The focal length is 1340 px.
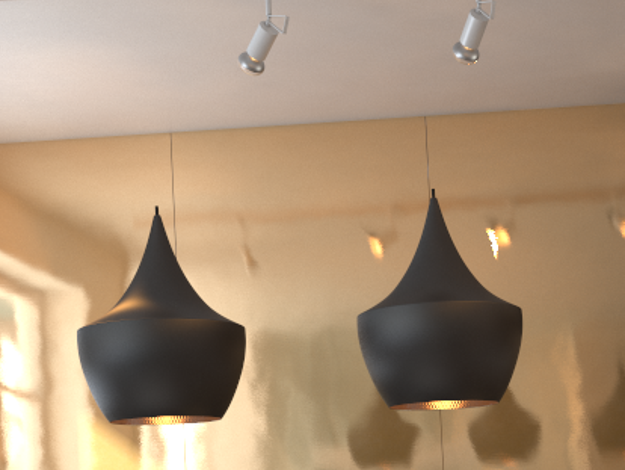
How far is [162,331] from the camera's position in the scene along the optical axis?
3231mm

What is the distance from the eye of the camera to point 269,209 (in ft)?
18.8

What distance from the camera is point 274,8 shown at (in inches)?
178

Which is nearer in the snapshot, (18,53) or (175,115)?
(18,53)

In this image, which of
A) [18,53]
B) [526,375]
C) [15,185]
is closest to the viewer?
[18,53]

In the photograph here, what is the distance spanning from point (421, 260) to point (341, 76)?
2.01 m

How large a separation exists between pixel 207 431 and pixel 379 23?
1.90 meters

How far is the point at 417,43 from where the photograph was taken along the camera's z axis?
4.85 metres

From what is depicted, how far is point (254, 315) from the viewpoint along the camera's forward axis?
5669 millimetres

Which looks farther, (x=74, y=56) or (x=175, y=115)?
(x=175, y=115)

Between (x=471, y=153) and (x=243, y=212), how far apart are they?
982 mm

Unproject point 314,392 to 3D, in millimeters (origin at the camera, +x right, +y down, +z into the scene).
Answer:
(4, 644, 5561)

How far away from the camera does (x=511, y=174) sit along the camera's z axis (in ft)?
18.3

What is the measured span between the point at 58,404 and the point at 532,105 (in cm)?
233

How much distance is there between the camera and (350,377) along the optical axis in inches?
218

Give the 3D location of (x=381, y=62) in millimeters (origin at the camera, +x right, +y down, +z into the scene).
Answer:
(257, -619, 5054)

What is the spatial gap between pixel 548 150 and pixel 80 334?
2.78 metres

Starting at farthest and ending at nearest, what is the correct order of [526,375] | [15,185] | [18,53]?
1. [15,185]
2. [526,375]
3. [18,53]

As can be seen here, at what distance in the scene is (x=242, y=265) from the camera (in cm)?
572

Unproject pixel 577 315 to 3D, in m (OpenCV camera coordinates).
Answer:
(1.08, 0.31, 5.43)

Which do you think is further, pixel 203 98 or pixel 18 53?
pixel 203 98

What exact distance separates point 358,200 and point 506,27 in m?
1.21

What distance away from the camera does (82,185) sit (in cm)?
590
